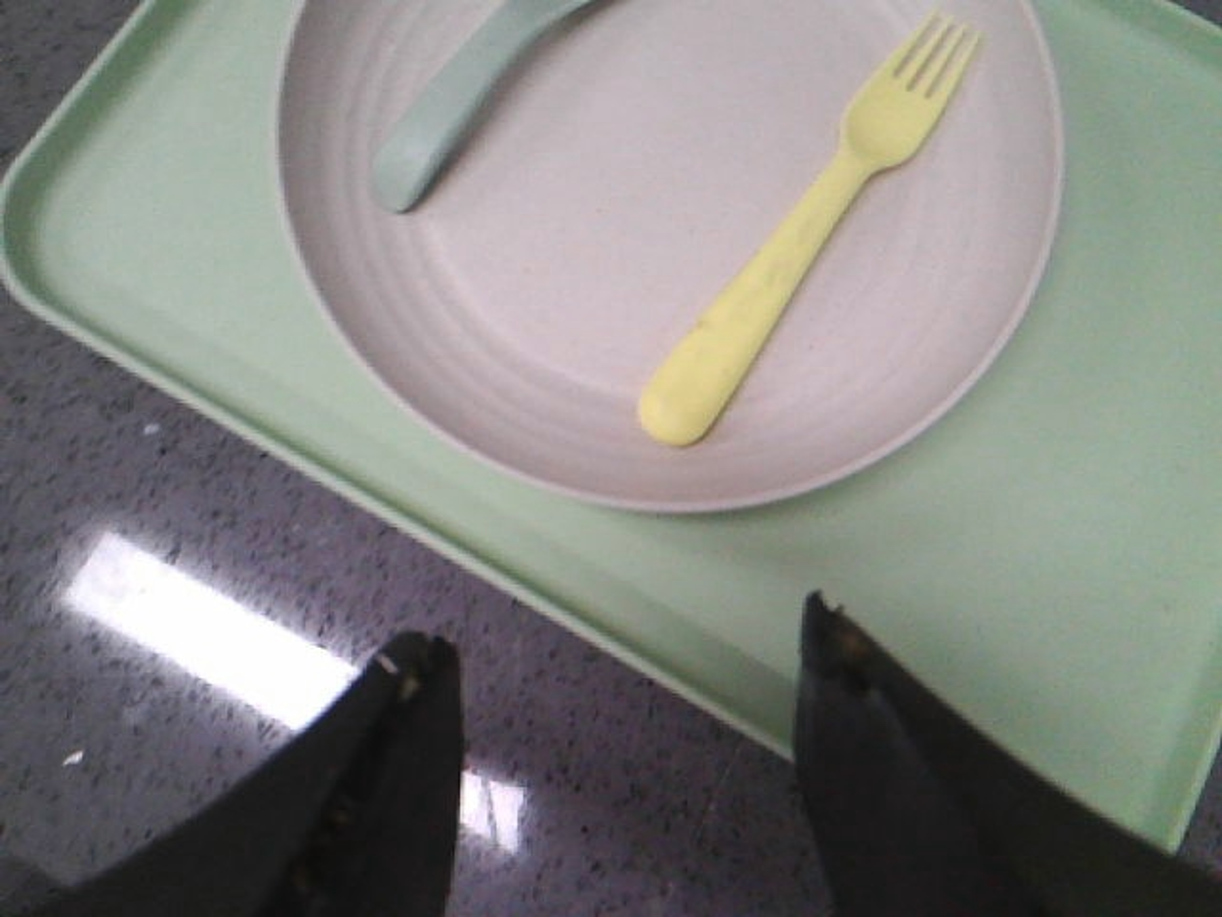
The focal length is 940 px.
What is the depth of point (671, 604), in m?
0.269
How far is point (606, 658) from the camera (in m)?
0.268
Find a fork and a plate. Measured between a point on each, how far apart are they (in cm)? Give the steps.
Fork: at (892, 113), depth ≈ 29.6 cm
Plate: at (642, 151), depth ≈ 29.4 cm
Gap across the image ≈ 7.9 cm
Depth gap = 29.6 - 29.4 = 0.2 cm
Total distance = √(gap across the image² + depth gap²) = √(7.9² + 0.2²) = 7.9 cm
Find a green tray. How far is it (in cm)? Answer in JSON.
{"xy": [1028, 553], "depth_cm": 27.6}
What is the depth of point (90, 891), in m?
0.065
